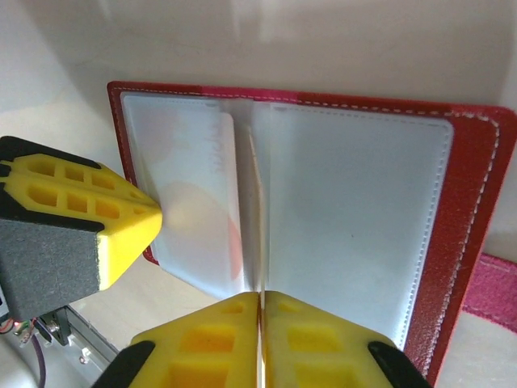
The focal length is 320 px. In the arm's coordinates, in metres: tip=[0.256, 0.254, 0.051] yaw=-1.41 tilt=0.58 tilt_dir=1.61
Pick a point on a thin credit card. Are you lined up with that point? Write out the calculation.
Thin credit card: pixel (260, 203)
Spot straight below the gripper: (308, 256)
Error right in the image ≈ -0.023 m
Error up in the image ≈ 0.016 m
Image right, in the arm's axes = (cos(yaw), sin(yaw)) = (cos(-1.41), sin(-1.41)) = (0.160, -0.987)
Image up, in the arm's axes = (-sin(yaw), cos(yaw)) = (0.987, 0.160)
Move = error right * image right + error up * image up = -0.023 * (0.160, -0.987) + 0.016 * (0.987, 0.160) = (0.012, 0.025) m
Target = tip + move = (0.256, 0.254) + (0.012, 0.025) = (0.268, 0.279) m
Length of the move = sqrt(0.012^2 + 0.025^2) = 0.028 m
Lined up (within 0.02 m)? 0.028 >= 0.02, so no
